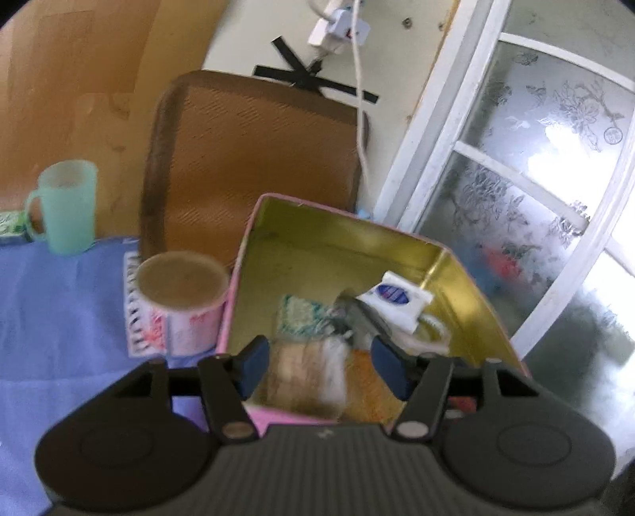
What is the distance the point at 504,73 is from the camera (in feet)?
1.27

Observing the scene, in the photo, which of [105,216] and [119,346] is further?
[105,216]

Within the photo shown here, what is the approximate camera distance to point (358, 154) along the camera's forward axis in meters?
0.49

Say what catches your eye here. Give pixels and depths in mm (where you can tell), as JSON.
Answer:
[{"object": "blue cloth", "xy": [60, 318]}, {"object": "orange packet", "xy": [369, 381], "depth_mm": 227}, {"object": "white packet", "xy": [393, 296], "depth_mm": 357}, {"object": "frosted window", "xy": [536, 199]}, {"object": "green patterned packet", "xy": [302, 318], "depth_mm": 270}, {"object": "mint mug", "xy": [68, 206]}]

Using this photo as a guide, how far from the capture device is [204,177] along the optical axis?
376 millimetres

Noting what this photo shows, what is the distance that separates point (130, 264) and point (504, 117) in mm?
629

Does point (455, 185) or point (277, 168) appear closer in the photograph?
point (277, 168)

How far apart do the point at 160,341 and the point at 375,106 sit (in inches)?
19.79

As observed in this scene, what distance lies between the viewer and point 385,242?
1.443 ft

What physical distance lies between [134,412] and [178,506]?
0.108ft

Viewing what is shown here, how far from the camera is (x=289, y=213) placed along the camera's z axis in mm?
397

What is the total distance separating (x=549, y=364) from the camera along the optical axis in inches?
13.68

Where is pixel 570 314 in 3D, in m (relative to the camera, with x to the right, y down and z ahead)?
(0.362, 0.060, 0.321)

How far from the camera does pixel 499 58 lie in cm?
38.7

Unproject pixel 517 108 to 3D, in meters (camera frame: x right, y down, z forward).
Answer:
(0.346, -0.295, 0.386)

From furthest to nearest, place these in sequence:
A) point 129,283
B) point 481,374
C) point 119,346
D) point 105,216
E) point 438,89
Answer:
point 438,89
point 105,216
point 129,283
point 119,346
point 481,374

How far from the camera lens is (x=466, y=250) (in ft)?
1.69

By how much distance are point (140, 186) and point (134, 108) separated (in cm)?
11.7
